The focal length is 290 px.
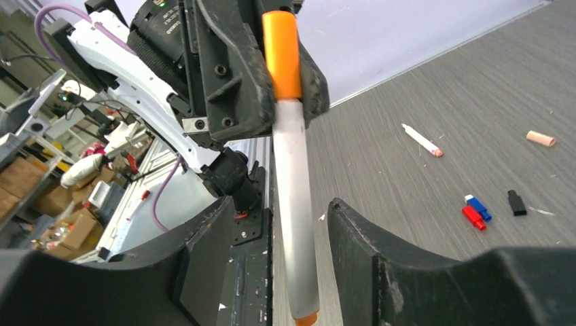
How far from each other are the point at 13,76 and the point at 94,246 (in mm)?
2690

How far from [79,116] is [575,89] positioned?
40.84 inches

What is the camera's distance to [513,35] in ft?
1.891

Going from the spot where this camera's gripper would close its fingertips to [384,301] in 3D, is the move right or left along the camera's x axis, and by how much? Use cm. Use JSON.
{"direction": "right", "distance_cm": 2.5}

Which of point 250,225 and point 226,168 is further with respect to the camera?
point 250,225

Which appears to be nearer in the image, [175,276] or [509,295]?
[509,295]

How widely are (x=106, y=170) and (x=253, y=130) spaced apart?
3.748 meters

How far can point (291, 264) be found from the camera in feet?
0.370

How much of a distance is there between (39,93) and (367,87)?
738 mm

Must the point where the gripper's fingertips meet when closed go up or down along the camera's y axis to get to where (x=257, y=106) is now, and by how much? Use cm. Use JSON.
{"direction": "up", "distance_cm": 4.0}

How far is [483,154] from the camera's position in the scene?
43.5cm

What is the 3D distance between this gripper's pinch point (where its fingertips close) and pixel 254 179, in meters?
0.512

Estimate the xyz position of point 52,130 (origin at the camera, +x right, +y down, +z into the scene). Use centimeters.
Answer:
(-61.7, -9.6, 77.4)

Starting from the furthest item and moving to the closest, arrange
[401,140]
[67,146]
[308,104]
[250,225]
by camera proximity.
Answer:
[67,146] > [250,225] > [401,140] > [308,104]

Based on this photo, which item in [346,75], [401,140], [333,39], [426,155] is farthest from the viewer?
[346,75]

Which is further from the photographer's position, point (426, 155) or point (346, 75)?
point (346, 75)

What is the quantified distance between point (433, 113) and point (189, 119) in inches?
19.76

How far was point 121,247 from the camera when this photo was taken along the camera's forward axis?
0.784m

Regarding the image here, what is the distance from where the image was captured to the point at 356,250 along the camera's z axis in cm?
8.5

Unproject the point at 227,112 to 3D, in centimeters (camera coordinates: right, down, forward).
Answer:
(-3.1, -2.9, 15.9)

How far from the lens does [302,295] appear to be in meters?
0.113

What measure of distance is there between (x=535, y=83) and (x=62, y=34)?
0.689 meters

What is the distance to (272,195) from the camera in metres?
0.626

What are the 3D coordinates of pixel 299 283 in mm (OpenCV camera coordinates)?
(6, 45, 112)

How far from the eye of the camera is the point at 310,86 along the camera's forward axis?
0.104 metres

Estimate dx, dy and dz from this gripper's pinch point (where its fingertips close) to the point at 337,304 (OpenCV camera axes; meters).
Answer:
(0.075, 0.169, 0.246)

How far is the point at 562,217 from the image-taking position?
1.086 ft
